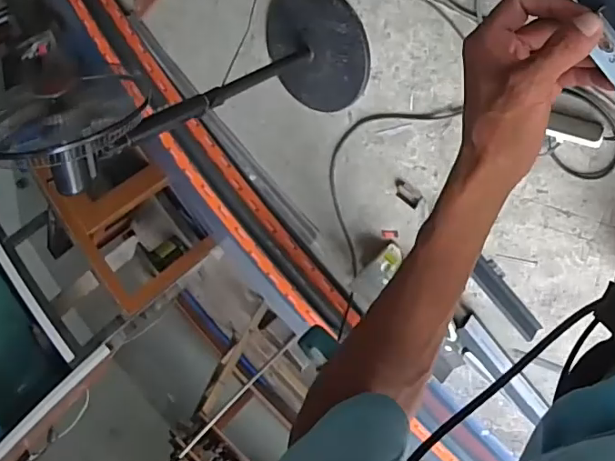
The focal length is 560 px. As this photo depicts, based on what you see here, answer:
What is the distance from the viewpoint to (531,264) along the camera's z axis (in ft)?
4.714

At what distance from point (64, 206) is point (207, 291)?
1.062m

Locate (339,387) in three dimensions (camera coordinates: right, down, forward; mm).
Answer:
(18, 103, 360)

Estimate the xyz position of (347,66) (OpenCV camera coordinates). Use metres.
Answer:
(0.090, -0.437, 1.458)

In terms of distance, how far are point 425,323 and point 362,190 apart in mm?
1379

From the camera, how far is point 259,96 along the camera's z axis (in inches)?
78.27

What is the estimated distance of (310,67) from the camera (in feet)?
5.033

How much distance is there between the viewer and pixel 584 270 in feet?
4.283

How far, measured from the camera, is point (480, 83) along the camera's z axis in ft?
0.976

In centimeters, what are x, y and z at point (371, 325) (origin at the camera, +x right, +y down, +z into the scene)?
(3.9, 6.0, 34.9)

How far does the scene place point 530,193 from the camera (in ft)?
4.287

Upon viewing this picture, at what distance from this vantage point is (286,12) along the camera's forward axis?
1.503 m

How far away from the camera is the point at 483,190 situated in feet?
1.025

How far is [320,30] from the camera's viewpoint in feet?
4.775
